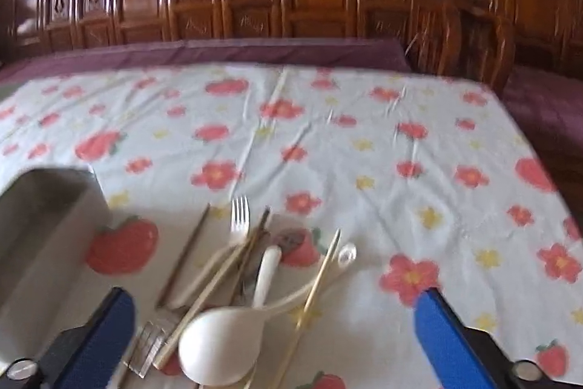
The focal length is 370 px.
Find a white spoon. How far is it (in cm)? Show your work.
Pixel: (221, 343)
Endpoints: (203, 312), (260, 351)
Size in the image = √((260 - 203)² + (351 - 312)²) = 69 px
Physical size ≈ 4.6 cm
Depth = focal length · physical size / size in the image = 370 · 4.6 / 69 = 24.7 cm
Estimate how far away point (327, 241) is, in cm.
33.9
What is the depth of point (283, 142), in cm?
47.7
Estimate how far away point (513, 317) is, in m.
0.254
